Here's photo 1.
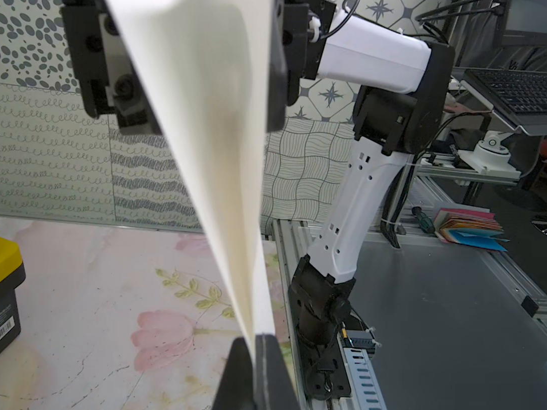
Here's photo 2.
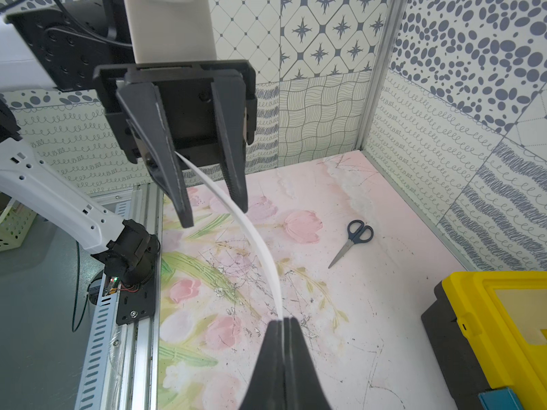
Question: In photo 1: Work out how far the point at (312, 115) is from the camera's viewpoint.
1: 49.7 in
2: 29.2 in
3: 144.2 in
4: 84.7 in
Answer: 2

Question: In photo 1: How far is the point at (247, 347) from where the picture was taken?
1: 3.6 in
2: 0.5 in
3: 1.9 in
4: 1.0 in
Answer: 1

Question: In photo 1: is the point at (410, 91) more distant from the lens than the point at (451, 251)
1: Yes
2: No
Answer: 2

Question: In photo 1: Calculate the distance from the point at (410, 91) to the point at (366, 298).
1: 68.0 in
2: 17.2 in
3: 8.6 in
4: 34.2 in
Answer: 2

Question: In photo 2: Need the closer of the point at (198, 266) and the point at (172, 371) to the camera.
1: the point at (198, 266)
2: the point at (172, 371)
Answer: 2

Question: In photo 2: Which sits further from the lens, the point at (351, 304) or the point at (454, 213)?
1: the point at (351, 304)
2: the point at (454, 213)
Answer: 2

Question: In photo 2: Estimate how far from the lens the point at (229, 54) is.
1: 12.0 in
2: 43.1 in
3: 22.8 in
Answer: 3

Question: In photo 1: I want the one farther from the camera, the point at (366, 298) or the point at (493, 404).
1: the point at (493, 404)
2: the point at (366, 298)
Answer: 2

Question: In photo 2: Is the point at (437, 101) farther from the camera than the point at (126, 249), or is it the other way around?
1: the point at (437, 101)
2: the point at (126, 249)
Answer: 1

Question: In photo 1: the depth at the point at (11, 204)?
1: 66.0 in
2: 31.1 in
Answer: 2

